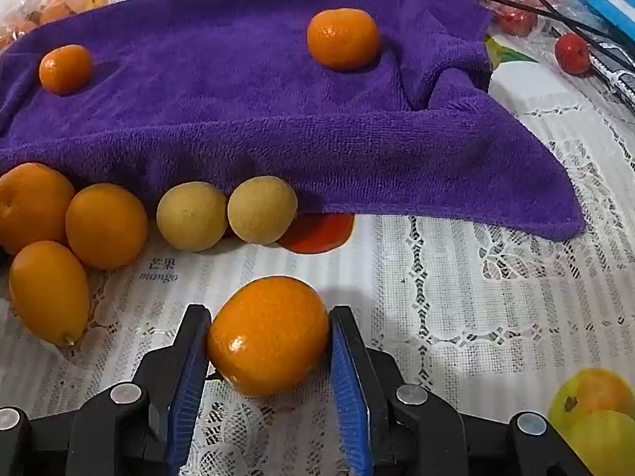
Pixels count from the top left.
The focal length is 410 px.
When handing tools across in bottom-to-top image order, which of the small red fruit at (572, 51) or the oval orange at (268, 343) passes over last? The small red fruit.
After turning the picture upside down, would the small red fruit at (572, 51) end up nearer the bottom edge than the oval orange at (268, 343)? Yes.
After releasing the small red fruit at (572, 51), which way in the camera image should the wrist move to get to the oval orange at (268, 343), right or left? Left.
Facing the same way as the lens, would the small red fruit at (572, 51) be off to your right or left? Right.
